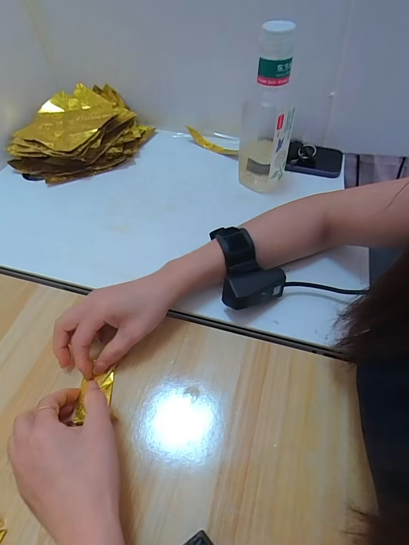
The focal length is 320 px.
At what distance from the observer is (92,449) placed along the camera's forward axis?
238 mm

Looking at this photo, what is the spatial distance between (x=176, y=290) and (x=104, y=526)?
7.62 inches

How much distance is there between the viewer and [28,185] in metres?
0.51

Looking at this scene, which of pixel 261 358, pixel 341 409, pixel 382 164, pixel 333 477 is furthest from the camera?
pixel 382 164

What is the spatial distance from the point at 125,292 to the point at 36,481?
160mm

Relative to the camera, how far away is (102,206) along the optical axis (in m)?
0.48

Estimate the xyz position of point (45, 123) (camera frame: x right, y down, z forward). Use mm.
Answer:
(-280, -261, 557)

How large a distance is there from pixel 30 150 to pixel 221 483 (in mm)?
538

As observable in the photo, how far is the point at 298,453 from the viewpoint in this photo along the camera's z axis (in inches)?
10.82

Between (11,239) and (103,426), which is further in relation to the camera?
(11,239)

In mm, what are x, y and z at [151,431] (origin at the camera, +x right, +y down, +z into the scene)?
(-49, 146, 292)

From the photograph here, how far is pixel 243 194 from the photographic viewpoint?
19.48 inches

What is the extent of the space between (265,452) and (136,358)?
153 mm

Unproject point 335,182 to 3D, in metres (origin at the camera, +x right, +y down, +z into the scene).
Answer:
(0.214, -0.147, 0.516)

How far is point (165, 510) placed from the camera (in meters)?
0.26

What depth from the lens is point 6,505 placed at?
0.26 m

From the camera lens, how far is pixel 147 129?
607 mm

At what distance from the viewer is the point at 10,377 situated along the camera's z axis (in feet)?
1.08

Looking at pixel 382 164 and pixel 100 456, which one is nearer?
pixel 100 456

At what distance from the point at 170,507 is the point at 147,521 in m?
0.02

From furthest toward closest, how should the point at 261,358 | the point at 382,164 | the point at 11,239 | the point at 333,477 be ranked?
the point at 382,164 → the point at 11,239 → the point at 261,358 → the point at 333,477

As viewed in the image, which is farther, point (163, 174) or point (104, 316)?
point (163, 174)

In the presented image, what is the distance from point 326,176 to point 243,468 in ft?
1.43
